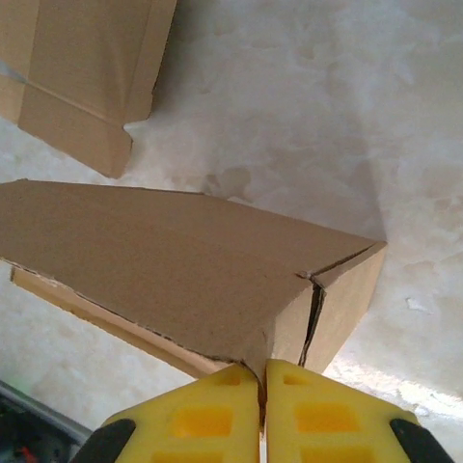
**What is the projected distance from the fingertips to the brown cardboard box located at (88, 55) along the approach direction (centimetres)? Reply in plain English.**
The gripper's remaining advance to be level with the brown cardboard box located at (88, 55) is 32.0 centimetres.

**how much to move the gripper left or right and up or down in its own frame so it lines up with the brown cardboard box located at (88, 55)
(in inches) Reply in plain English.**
The alignment correction needed for the brown cardboard box located at (88, 55) in the gripper's own frame is 6.3 inches to the left and 2.8 inches up.

